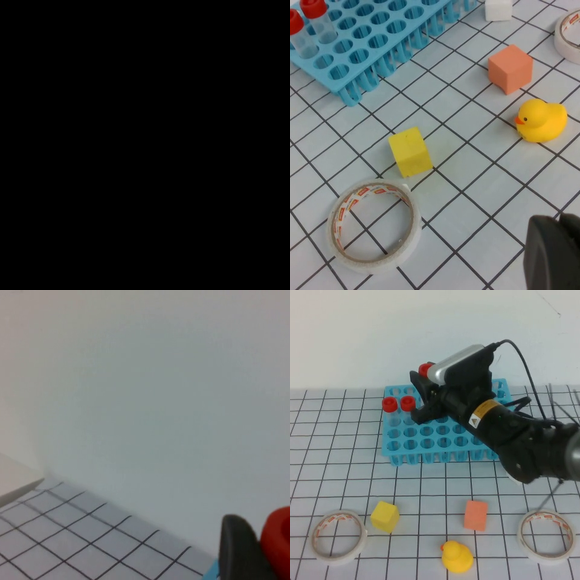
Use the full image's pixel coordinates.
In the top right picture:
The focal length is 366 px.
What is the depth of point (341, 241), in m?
0.364
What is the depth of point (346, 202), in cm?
37.6
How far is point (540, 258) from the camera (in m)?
0.098
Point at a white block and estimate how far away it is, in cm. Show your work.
Location: (499, 9)
Endpoints: (485, 10), (512, 10)
Size in the image = 512 - 485 = 27 px
Real size ≈ 3.6 cm
Depth = focal length × real size / size in the image = 366 × 3.6 / 27 = 48.8 cm
